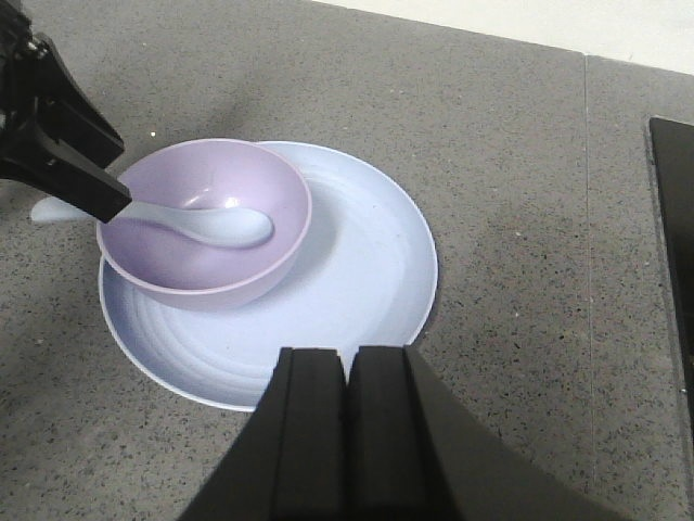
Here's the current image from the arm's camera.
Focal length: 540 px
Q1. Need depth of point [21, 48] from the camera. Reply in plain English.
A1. The camera sees point [21, 48] at a depth of 25.4 centimetres.

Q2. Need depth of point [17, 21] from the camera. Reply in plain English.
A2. The camera sees point [17, 21] at a depth of 25.4 centimetres.

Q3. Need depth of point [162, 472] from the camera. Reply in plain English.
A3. The camera sees point [162, 472] at a depth of 30.0 centimetres.

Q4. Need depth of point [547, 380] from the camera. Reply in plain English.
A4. The camera sees point [547, 380] at a depth of 35.1 centimetres.

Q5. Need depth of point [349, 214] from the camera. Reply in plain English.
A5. The camera sees point [349, 214] at a depth of 41.9 centimetres.

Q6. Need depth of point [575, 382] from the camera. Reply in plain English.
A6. The camera sees point [575, 382] at a depth of 35.1 centimetres.

